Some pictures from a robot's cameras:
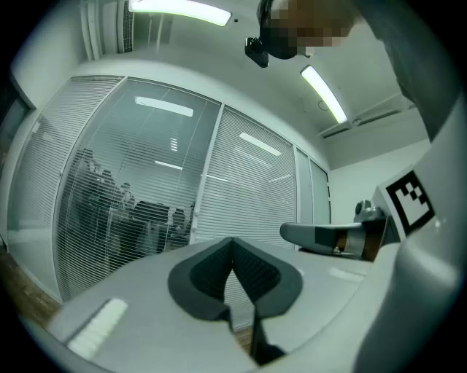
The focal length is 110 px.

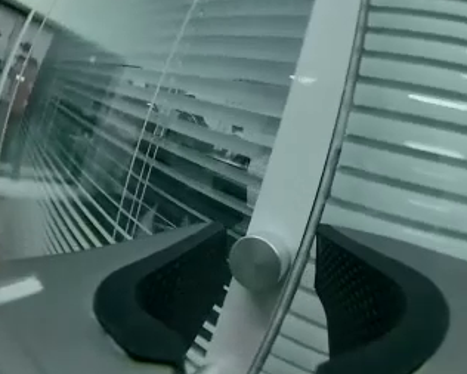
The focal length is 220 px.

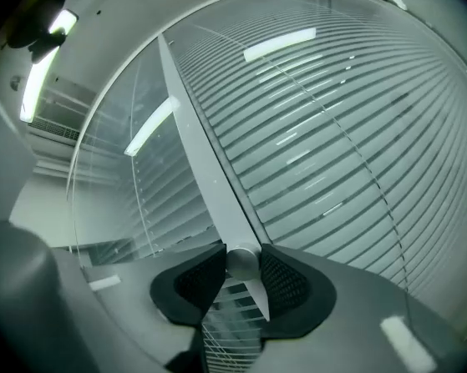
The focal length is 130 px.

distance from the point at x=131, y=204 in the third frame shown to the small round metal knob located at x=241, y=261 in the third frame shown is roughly 0.26 meters
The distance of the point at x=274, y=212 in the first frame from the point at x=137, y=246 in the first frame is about 1.16 meters.
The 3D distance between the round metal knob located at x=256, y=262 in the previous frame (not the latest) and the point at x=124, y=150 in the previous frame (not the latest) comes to 0.21 meters.
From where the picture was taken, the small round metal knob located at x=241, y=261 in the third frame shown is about 0.11 meters away.
